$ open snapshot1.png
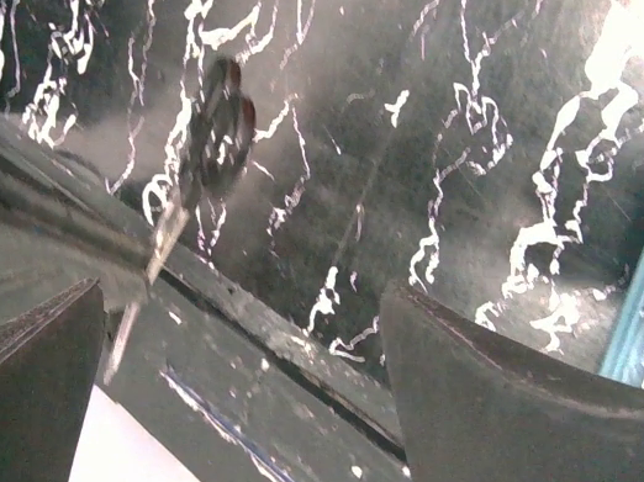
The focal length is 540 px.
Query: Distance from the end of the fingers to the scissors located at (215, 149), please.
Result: approximately 0.179 meters
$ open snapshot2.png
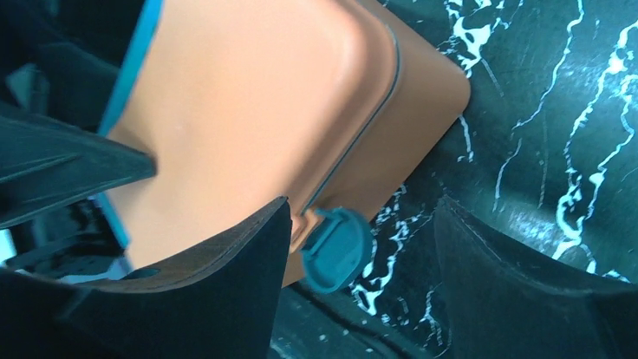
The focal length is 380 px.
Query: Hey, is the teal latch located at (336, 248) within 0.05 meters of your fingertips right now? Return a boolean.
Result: false
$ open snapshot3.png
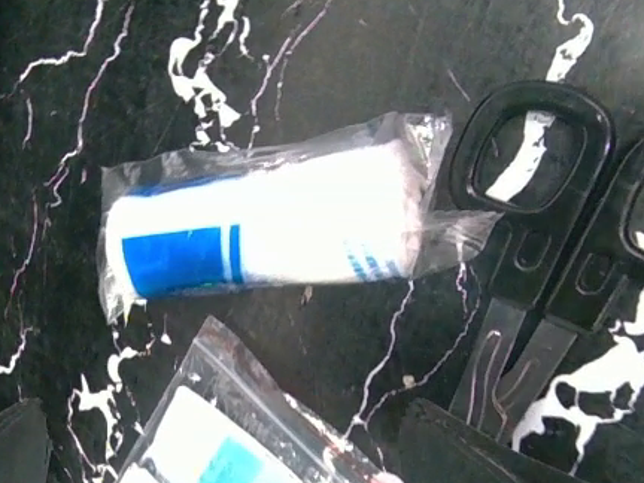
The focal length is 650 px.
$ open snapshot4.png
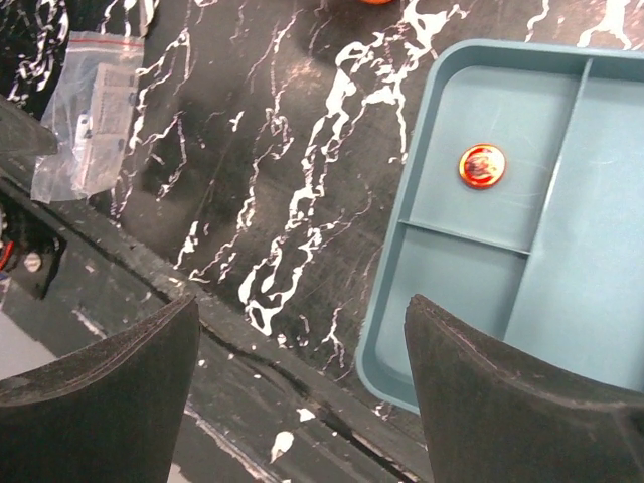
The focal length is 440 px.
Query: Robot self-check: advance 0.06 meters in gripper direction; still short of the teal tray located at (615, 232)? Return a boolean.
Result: true
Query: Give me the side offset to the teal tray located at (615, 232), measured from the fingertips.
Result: right 0.172 meters
